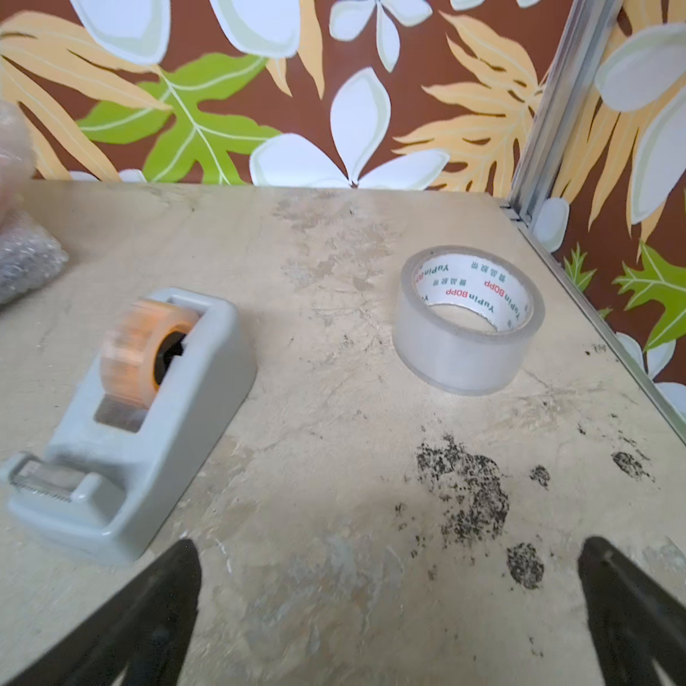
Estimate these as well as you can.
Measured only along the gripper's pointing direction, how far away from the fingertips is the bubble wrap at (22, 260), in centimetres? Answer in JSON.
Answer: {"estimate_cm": 17.7}
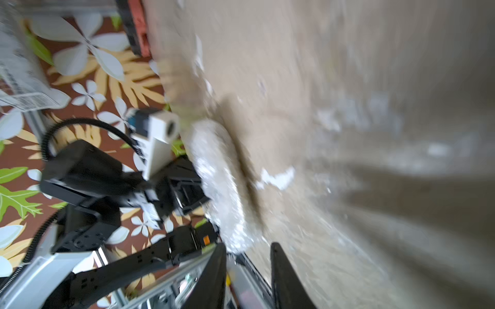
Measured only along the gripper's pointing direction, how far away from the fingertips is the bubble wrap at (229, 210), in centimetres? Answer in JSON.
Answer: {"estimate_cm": 8.3}
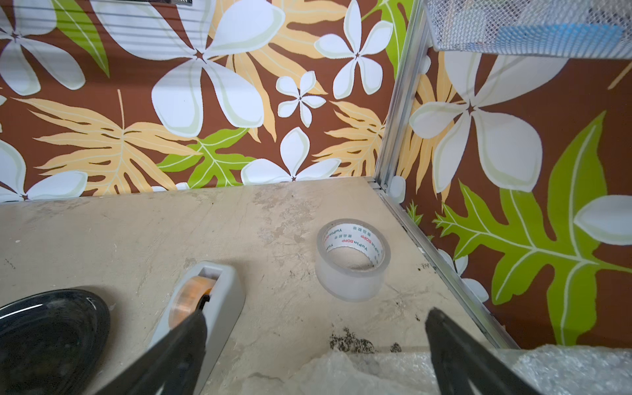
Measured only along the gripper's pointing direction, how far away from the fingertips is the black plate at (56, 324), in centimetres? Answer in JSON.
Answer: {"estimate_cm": 8.2}
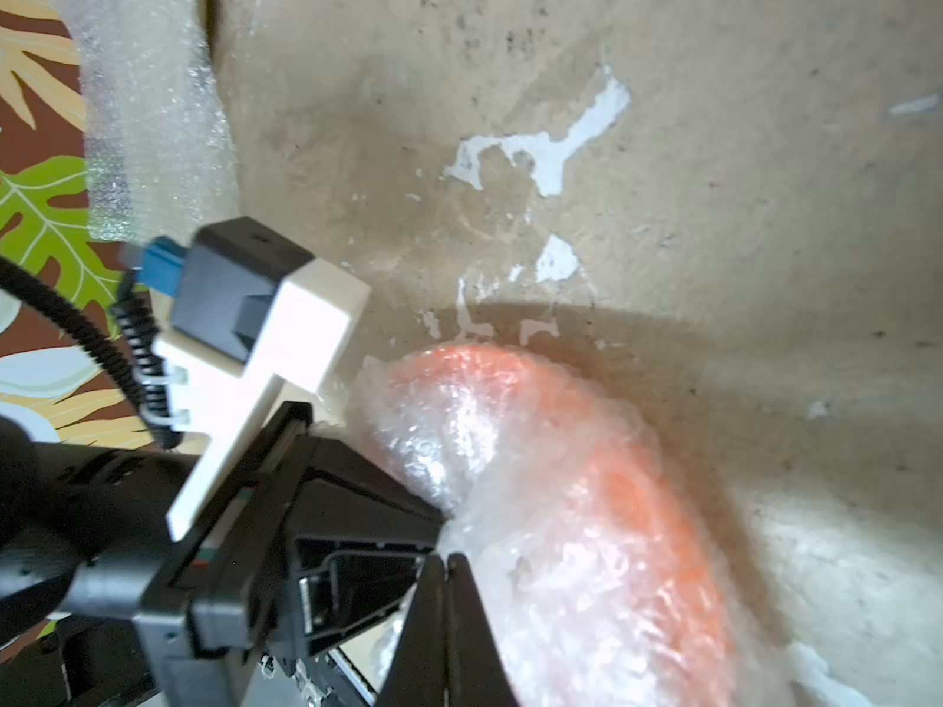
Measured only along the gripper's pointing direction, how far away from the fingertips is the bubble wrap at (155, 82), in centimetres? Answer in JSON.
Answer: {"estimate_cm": 28.8}
